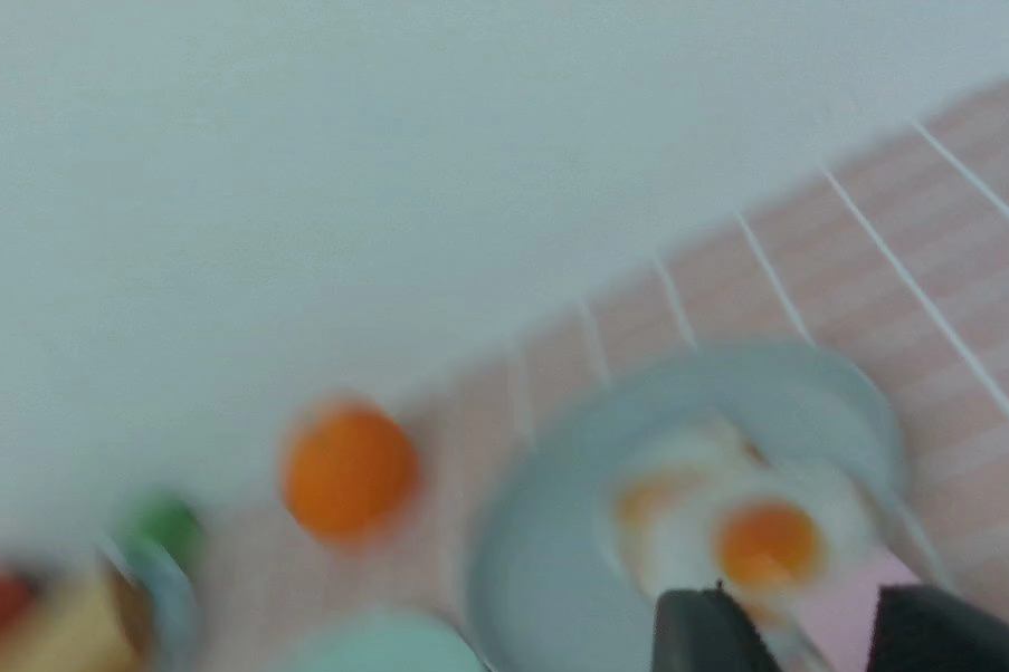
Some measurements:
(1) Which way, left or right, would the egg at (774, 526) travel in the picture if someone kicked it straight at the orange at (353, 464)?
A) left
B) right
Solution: A)
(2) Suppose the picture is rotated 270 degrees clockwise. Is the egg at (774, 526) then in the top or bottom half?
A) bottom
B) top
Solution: B)
